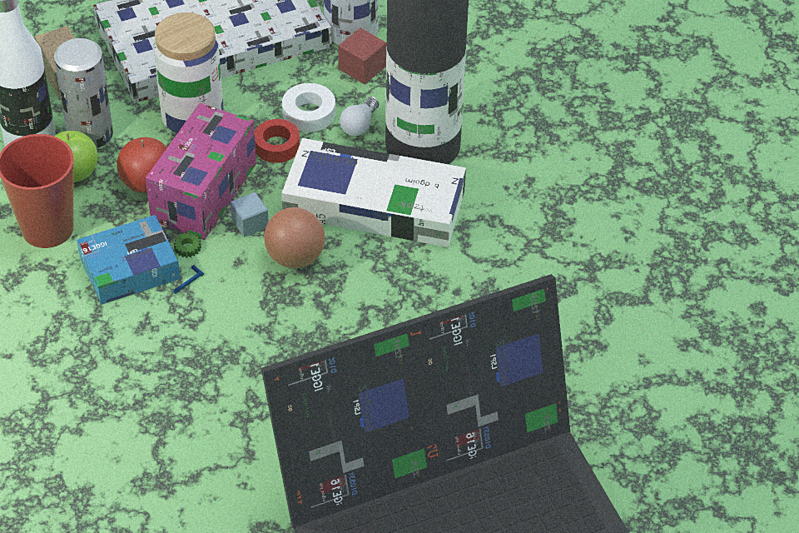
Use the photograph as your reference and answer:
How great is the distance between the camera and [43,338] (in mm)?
2051

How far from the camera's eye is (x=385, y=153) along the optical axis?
2.179 m

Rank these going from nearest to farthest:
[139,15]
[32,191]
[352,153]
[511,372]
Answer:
[511,372] → [32,191] → [352,153] → [139,15]

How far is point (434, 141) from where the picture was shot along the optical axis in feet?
7.158

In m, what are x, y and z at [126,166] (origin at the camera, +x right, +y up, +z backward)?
(-0.305, 0.112, -2.150)

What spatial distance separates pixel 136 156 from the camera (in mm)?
2148

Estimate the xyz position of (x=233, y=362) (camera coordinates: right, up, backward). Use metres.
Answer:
(-0.176, -0.102, -2.034)

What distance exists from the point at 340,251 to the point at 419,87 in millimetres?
201

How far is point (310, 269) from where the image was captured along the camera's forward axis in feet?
6.953

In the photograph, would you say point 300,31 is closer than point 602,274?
No

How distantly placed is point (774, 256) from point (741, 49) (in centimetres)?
33.5

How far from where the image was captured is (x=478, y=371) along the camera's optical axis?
6.200 feet

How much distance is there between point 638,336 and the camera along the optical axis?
2.065 metres

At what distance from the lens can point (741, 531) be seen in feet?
6.258

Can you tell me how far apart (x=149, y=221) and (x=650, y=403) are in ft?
1.906

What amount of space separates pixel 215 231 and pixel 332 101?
22.8cm

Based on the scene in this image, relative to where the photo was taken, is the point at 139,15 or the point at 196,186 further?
the point at 139,15

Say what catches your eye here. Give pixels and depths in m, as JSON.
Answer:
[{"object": "gear", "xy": [188, 249], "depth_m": 2.124}]
